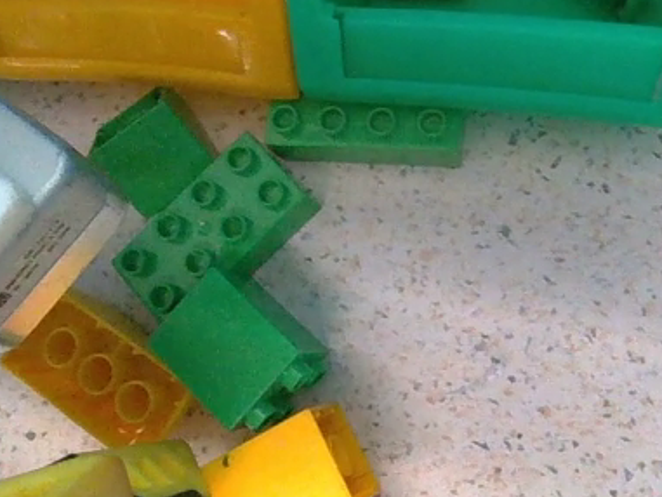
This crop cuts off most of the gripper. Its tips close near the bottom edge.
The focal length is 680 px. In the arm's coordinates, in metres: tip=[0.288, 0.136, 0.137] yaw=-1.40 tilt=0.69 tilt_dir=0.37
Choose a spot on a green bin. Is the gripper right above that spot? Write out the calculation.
Green bin: pixel (489, 58)
Where the gripper would land: (477, 429)
Offset right in the image ≈ 0.010 m
Offset up in the image ≈ 0.104 m
Image right, in the arm's axes = (cos(yaw), sin(yaw)) = (cos(-1.40), sin(-1.40)) = (0.170, -0.985)
Image up, in the arm's axes = (-sin(yaw), cos(yaw)) = (0.985, 0.170)
Move = offset right × image right + offset up × image up = 0.010 × (0.170, -0.985) + 0.104 × (0.985, 0.170) = (0.104, 0.008) m
Target = tip + move = (0.288, 0.136) + (0.104, 0.008) = (0.392, 0.144) m
Distance to move = √(0.104² + 0.008²) = 0.104 m
Lined up (within 0.02 m)? 0.104 ≥ 0.02, so no
